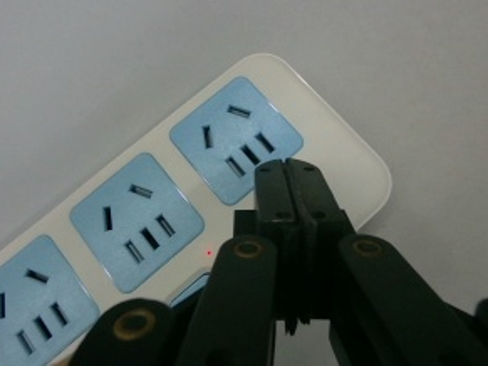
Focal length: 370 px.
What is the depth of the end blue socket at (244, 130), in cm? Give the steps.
Physical size ≈ 3.5 cm
Edges: (196, 172), (273, 107)
Size in pixels = √((273 - 196)² + (172 - 107)²) = 101 px
Distance from the camera = focal length · physical size / size in pixels = 370 · 3.5 / 101 = 12.8 cm
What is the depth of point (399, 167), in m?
0.152
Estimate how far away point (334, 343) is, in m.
0.075
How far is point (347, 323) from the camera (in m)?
0.068
